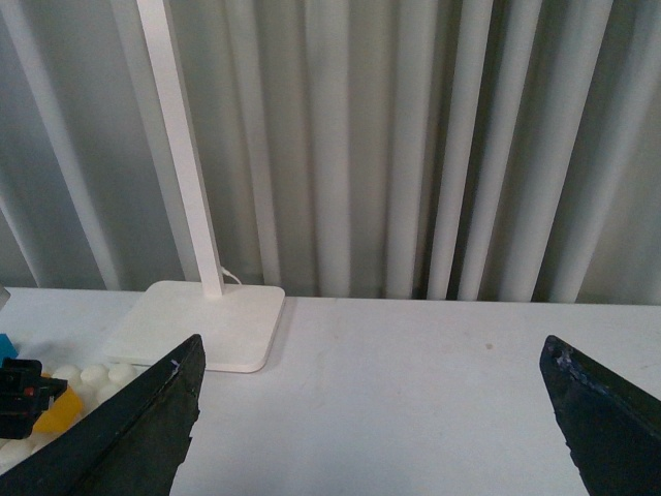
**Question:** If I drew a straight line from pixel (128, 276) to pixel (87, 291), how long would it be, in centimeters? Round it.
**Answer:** About 6 cm.

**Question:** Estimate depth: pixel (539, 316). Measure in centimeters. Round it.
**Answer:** About 57 cm.

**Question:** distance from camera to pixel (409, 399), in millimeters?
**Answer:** About 443 mm.

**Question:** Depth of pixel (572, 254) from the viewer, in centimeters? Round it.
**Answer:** About 56 cm.

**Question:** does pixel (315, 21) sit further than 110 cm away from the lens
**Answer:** No.

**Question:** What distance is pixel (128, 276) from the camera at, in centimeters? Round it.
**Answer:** About 68 cm.

